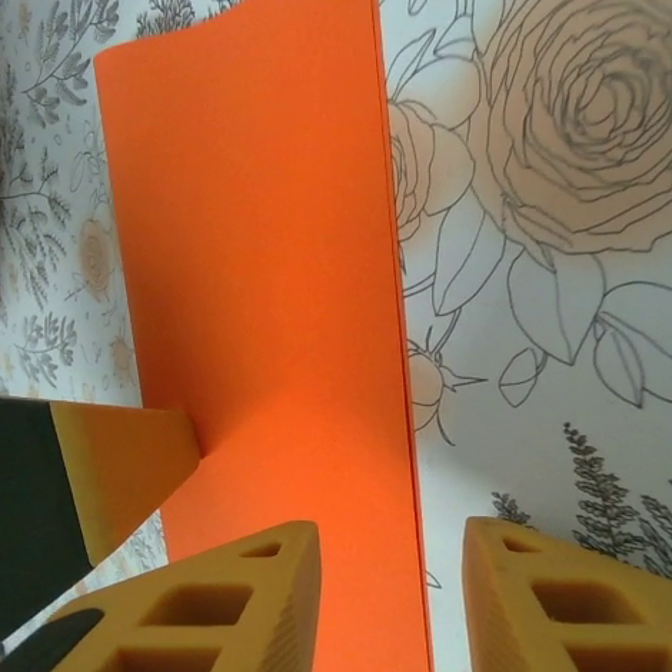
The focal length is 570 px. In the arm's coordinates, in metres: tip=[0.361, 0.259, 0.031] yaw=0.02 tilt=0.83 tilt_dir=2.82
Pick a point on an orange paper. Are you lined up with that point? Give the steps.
Orange paper: at (246, 117)
Where the gripper would land, going straight down: (450, 515)
Offset right in the image ≈ -0.056 m
Offset up in the image ≈ 0.076 m
Image right, in the arm's axes = (cos(yaw), sin(yaw)) = (cos(0.02), sin(0.02)) = (1.000, 0.020)
Image up, in the arm's axes = (-sin(yaw), cos(yaw)) = (-0.020, 1.000)
Move = offset right × image right + offset up × image up = -0.056 × (1.000, 0.020) + 0.076 × (-0.020, 1.000) = (-0.058, 0.075) m
Target = tip + move = (0.361, 0.259) + (-0.058, 0.075) = (0.303, 0.334) m
Distance to move = √((-0.058)² + 0.075²) = 0.095 m
Lined up (within 0.02 m)? 0.095 ≥ 0.02, so no
